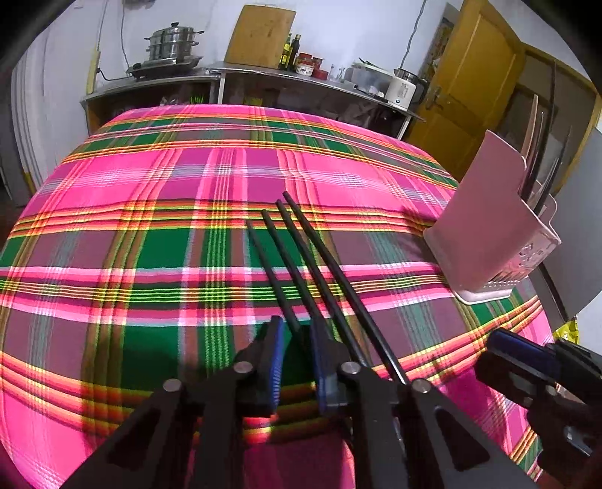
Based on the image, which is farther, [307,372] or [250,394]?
[307,372]

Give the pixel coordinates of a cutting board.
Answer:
(260, 38)

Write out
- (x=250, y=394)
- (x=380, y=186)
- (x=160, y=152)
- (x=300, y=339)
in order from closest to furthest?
1. (x=250, y=394)
2. (x=300, y=339)
3. (x=160, y=152)
4. (x=380, y=186)

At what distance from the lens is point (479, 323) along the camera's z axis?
6.63 inches

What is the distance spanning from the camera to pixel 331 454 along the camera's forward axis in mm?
89

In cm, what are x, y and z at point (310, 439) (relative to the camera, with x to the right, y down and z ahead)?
(0.6, 9.0, 9.4)

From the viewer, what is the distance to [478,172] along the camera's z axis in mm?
152

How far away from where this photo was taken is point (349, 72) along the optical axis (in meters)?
1.09

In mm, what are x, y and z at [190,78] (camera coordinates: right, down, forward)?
(-463, -796, 674)

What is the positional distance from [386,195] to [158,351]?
10.62 inches

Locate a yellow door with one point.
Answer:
[478, 87]

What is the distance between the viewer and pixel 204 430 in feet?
0.16

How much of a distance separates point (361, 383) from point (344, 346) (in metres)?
0.03

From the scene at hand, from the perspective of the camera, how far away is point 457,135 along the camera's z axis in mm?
1199

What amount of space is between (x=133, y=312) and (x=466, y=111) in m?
1.91

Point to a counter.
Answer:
(271, 69)

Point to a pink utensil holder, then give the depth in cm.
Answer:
[485, 226], 15.2 cm

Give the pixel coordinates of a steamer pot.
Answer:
(173,41)

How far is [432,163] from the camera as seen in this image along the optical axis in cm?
45.4

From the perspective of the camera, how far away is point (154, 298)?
11.9cm

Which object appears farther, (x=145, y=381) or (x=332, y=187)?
(x=332, y=187)

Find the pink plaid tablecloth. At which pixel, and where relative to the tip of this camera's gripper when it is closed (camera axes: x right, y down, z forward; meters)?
(151, 233), offset (-0.108, -0.056, 0.014)

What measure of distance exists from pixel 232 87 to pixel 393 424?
1458 mm
